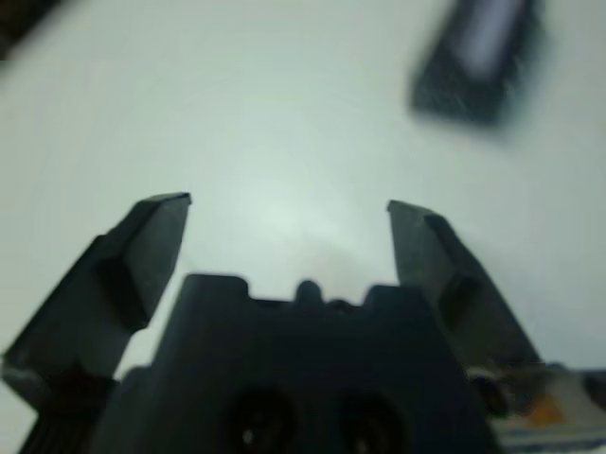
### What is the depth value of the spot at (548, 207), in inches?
5.9 inches.

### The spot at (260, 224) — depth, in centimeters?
18.8 centimeters.

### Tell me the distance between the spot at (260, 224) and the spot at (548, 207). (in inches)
6.5 inches.

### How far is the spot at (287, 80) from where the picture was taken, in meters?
0.234 meters.

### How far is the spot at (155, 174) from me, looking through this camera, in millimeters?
229 millimeters.

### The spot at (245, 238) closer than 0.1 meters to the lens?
No.

